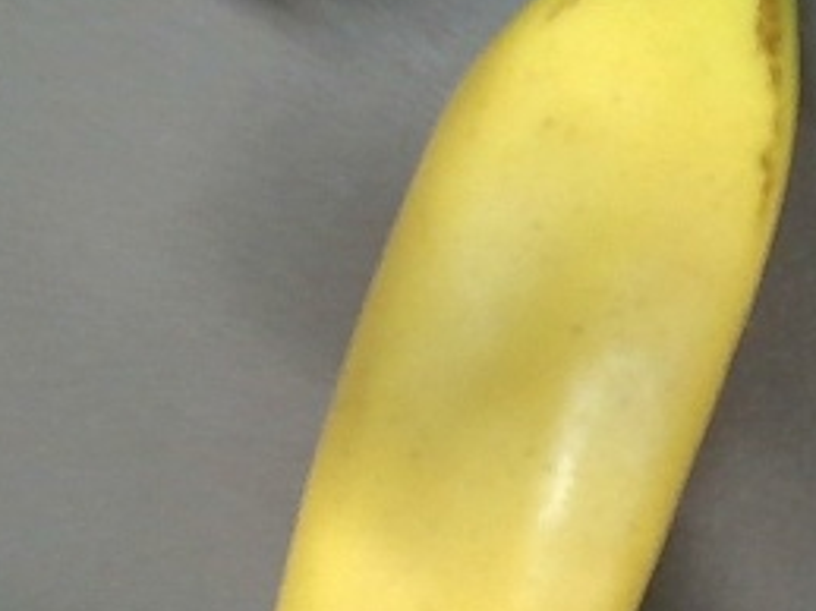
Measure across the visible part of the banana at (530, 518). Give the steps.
Actual size ≈ 3.5 cm
Endpoints: (316, 458), (656, 554)
Apparent size = √((656 − 316)² + (554 − 458)²) = 353 px
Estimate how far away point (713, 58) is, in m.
0.111
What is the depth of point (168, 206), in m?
0.156
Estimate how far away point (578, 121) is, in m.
0.111
